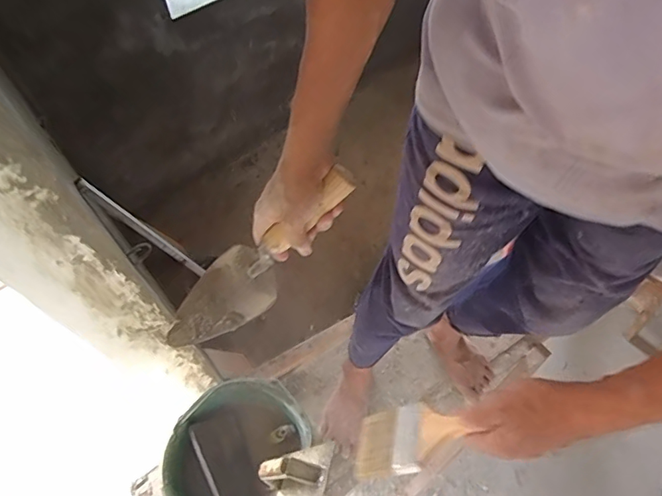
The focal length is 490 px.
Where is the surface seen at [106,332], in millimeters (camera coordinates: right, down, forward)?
(-404, 152, 887)

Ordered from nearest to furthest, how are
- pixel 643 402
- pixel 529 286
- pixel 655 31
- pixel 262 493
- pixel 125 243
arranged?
1. pixel 655 31
2. pixel 643 402
3. pixel 529 286
4. pixel 262 493
5. pixel 125 243

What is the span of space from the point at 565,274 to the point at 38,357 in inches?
83.31

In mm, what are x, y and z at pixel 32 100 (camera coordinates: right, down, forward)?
(-876, -433, 1444)

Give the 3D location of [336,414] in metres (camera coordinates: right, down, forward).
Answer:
(0.012, 0.351, 1.037)

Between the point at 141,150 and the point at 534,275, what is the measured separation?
178.8 cm

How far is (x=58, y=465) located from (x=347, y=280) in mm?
1416

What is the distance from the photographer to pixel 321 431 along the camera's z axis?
103.6cm

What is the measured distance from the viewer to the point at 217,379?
1.369 m

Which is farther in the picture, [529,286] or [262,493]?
[262,493]

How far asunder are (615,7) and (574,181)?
0.626 feet

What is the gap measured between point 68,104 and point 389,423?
1542 mm

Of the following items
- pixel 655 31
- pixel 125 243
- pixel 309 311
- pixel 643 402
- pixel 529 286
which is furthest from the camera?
pixel 309 311

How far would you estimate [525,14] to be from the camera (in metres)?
0.253

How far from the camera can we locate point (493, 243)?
2.054 ft

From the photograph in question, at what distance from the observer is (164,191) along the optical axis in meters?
2.221

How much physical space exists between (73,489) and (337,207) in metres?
2.039

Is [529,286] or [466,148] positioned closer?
[466,148]

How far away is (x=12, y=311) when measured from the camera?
1997mm

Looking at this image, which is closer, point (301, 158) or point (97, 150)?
point (301, 158)

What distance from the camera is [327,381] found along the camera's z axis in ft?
3.623

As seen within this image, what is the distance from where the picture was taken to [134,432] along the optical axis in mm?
2149

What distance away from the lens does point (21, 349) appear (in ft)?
6.638
